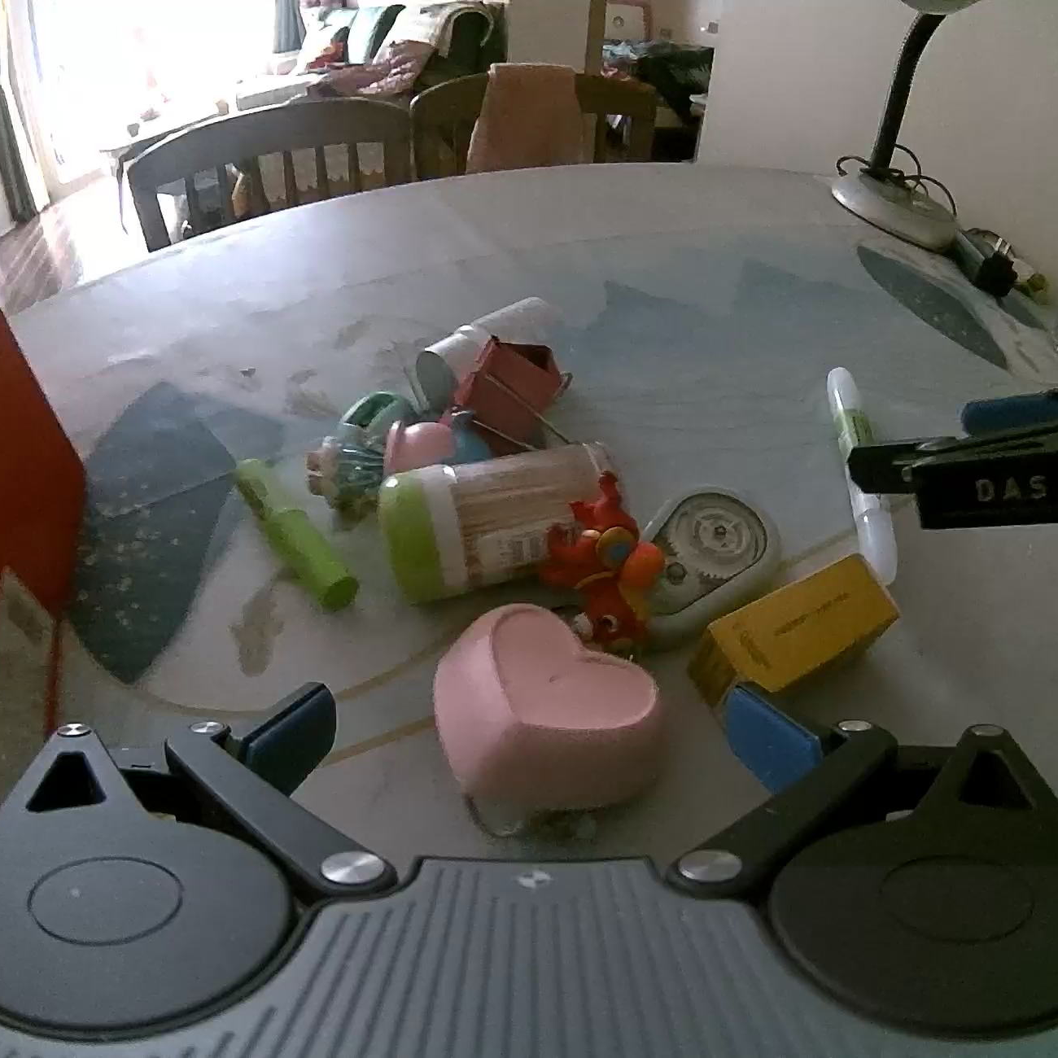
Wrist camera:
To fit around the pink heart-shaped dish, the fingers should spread 2.5 inches.
